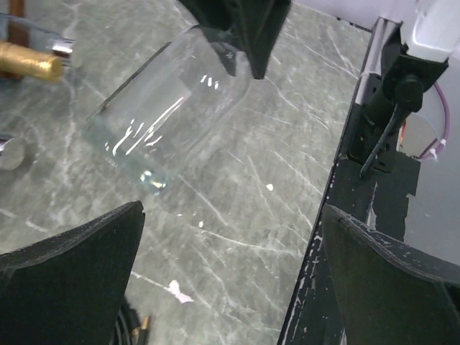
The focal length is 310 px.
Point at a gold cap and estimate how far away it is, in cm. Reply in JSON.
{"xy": [6, 57], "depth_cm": 30.0}
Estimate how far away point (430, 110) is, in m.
0.54
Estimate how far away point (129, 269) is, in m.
0.13
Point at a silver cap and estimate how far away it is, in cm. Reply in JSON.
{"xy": [0, 147], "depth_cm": 30.6}
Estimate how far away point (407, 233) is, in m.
0.42
